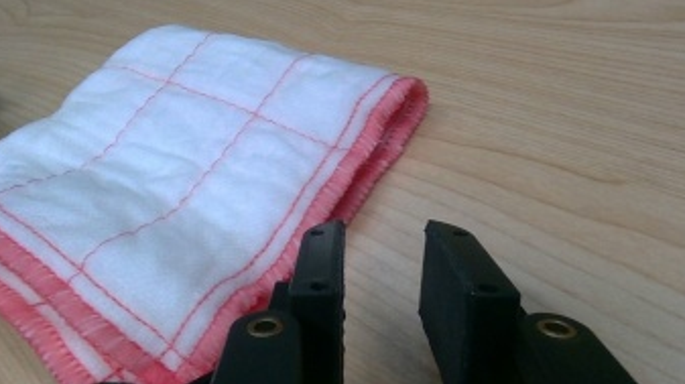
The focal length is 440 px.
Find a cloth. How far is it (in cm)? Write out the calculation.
Location: (118, 226)
Edge pixels: (15, 323), (302, 53)
Size in pixels = sqrt((302 - 15)^2 + (323 - 53)^2) = 394 px
Real size: about 13.2 cm
Depth = focal length * real size / size in pixels = 440 * 13.2 / 394 = 14.7 cm
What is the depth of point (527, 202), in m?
0.139
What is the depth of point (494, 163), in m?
0.150
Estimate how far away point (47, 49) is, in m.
0.271
